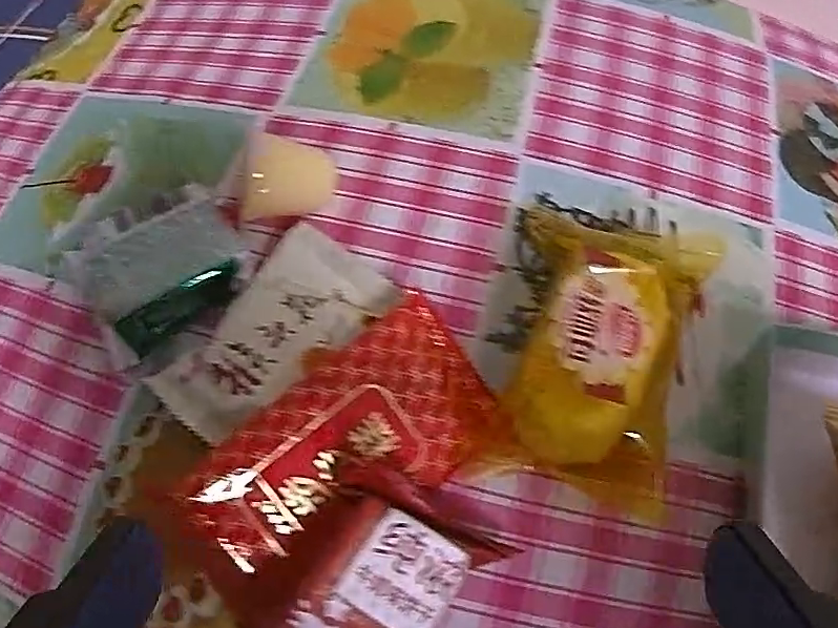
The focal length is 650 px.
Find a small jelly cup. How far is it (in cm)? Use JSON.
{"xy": [286, 181], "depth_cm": 25.0}
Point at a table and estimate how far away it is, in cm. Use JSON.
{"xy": [265, 39], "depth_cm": 32.6}
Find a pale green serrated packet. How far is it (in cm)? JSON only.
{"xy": [149, 259], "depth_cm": 23.1}
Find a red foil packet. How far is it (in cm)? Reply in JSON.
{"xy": [349, 448], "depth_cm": 20.7}
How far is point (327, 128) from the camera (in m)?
0.296
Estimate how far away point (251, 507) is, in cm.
19.4
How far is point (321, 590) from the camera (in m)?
0.172
